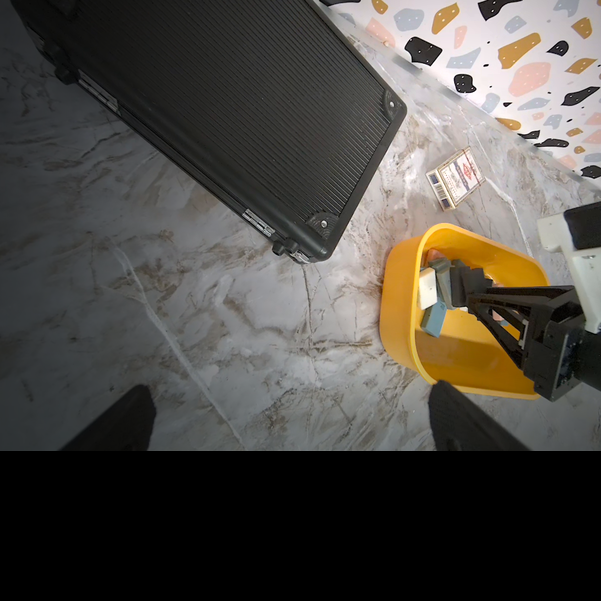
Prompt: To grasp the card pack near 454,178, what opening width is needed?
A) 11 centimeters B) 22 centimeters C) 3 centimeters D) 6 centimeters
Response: D)

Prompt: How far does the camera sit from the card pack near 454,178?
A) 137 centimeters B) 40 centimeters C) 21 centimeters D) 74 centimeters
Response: B)

